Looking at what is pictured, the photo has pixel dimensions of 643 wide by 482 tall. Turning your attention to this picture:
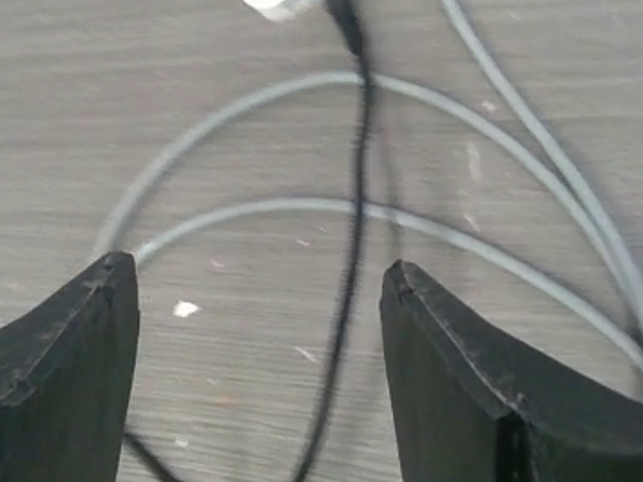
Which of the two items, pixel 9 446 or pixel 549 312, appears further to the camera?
pixel 549 312

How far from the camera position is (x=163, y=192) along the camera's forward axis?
389 mm

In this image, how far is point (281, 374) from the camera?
1.196 ft

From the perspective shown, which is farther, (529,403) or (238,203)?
(238,203)

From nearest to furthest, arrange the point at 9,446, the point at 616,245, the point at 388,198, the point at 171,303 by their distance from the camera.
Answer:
the point at 9,446
the point at 616,245
the point at 388,198
the point at 171,303

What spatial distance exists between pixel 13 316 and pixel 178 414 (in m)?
0.110

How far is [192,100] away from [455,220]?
14.3cm

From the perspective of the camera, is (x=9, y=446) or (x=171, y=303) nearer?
(x=9, y=446)

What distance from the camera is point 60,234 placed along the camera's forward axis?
0.406 metres

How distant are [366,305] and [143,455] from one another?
5.24 inches

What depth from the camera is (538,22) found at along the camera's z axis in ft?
1.106

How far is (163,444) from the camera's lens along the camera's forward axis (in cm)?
38.1

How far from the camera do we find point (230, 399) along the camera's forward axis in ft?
1.219

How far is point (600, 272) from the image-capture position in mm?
325

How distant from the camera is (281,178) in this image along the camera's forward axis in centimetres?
37.0

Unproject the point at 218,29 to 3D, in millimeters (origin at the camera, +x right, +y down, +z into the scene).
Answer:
(-52, -106, 385)

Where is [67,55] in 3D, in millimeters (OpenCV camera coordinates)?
(-138, -101, 412)

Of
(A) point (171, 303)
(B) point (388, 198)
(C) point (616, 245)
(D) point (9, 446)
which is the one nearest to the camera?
(D) point (9, 446)

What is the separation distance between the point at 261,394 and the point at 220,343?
3.1 cm

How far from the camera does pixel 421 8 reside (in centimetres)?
35.4

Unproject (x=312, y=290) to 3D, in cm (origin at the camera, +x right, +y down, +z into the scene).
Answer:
(-0.5, 2.2, 36.2)

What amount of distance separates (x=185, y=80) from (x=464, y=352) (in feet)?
1.041

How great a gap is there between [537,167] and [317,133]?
0.099 metres
